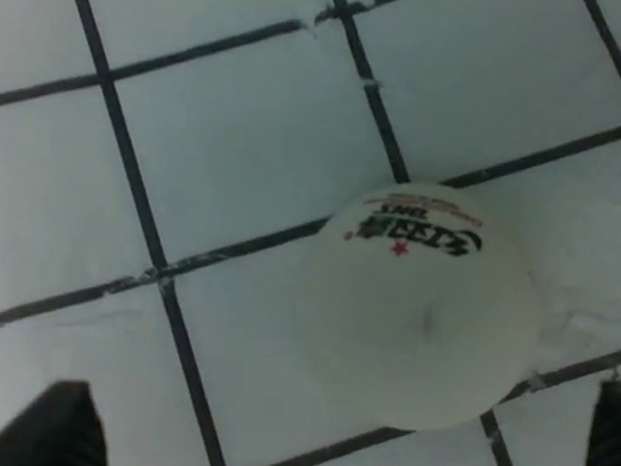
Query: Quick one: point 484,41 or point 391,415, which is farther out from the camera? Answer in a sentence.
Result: Given point 391,415 and point 484,41, the farther one from the lens is point 484,41.
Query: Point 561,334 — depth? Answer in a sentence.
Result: Measured from the camera, point 561,334 is 199 mm away.
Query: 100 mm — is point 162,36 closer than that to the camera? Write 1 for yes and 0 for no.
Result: 0
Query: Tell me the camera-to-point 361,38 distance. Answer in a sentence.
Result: Point 361,38 sits 211 mm from the camera.
